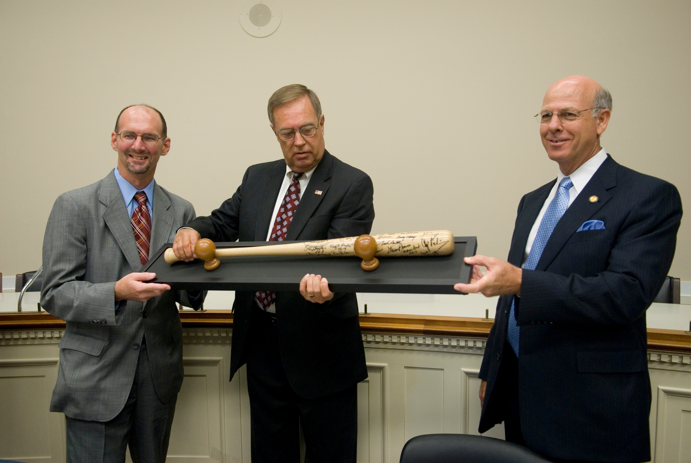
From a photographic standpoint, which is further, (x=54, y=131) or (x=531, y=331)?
(x=54, y=131)

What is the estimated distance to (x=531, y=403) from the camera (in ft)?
5.03

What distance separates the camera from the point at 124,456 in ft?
6.16

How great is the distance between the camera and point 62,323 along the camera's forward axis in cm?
233

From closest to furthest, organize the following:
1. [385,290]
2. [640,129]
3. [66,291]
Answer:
[385,290] → [66,291] → [640,129]

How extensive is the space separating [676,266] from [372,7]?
10.6 feet

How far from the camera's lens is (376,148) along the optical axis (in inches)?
165

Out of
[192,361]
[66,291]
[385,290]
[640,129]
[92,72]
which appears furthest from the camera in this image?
[92,72]

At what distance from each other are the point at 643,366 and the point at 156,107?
4241 millimetres

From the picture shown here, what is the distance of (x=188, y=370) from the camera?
2.40 metres

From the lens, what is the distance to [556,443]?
147 cm

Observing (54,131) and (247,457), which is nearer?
(247,457)

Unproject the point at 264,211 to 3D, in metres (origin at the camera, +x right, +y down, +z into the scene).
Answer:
(-0.34, -0.08, 1.98)

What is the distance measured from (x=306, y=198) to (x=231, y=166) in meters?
2.71

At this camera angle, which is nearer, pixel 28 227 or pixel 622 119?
pixel 622 119

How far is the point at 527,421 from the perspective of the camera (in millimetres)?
1533

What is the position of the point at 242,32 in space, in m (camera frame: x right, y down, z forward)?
(-0.93, -1.79, 4.27)

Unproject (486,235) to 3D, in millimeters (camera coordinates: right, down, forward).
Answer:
(1218, 38, 4102)

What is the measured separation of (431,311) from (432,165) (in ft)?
6.30

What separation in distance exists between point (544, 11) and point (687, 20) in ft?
3.32

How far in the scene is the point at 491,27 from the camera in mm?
3904

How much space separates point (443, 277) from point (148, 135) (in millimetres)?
1301

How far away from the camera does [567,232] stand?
1.50 metres
